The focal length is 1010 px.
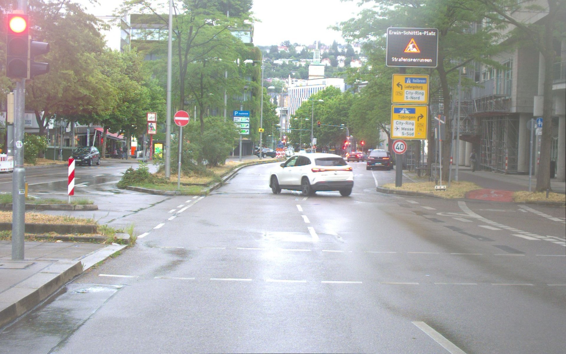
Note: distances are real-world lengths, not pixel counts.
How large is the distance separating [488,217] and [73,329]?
20.0 meters

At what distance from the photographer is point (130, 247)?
1637cm

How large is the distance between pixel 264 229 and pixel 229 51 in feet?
103

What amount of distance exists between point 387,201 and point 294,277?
2107 centimetres

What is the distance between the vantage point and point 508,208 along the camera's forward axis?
31.6 metres

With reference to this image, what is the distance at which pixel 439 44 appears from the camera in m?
41.2

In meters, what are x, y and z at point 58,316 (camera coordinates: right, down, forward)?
(-2.16, 1.38, 9.82)

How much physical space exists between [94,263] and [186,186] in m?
26.3

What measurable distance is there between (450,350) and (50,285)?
4.58 meters

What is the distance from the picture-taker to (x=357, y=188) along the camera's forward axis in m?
37.1

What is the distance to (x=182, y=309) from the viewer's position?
10185 millimetres

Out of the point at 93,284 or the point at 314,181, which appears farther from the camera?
the point at 314,181

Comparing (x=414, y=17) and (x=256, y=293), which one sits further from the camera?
(x=414, y=17)

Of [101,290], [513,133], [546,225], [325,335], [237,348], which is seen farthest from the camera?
[513,133]

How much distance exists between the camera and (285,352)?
809 centimetres

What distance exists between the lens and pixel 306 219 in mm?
24759

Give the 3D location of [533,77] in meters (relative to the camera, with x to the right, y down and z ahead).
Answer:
(16.42, -6.18, 65.75)

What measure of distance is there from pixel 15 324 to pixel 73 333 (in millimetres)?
661

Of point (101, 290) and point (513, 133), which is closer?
point (101, 290)

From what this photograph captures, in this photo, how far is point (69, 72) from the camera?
7073cm

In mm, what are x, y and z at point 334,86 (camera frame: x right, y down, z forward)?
(2208, -3575, 41826)

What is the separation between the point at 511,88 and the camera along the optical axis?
72.3 meters

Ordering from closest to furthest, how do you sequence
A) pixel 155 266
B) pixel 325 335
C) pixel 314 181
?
1. pixel 325 335
2. pixel 155 266
3. pixel 314 181
